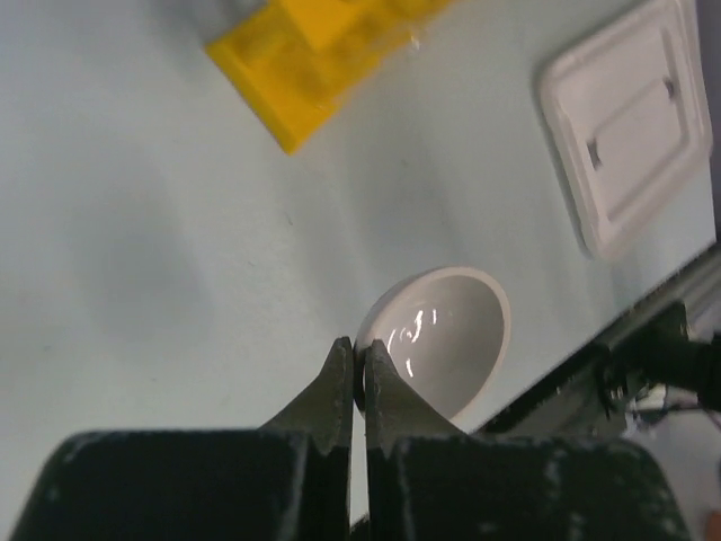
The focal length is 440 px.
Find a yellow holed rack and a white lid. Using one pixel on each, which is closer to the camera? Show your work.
Yellow holed rack: at (294, 56), depth ~ 27.0 cm
White lid: at (624, 104), depth ~ 48.3 cm
Compare the depths: 27.0 < 48.3
Answer: yellow holed rack
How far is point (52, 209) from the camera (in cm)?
22.4
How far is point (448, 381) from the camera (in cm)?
16.9
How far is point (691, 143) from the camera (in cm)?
56.0
